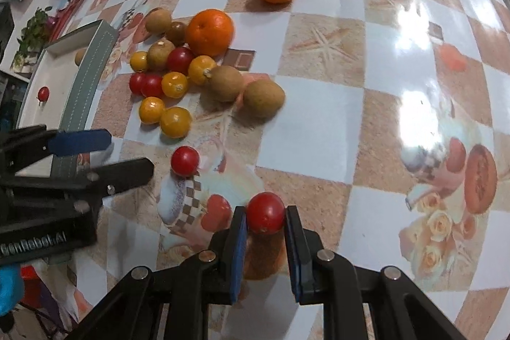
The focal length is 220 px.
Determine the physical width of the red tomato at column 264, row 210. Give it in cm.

approximately 1.9 centimeters

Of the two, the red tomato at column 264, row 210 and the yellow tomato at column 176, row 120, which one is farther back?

the yellow tomato

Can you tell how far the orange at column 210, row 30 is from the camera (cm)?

approximately 13.6 centimeters

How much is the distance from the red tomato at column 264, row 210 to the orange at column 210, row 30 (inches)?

approximately 4.9 inches

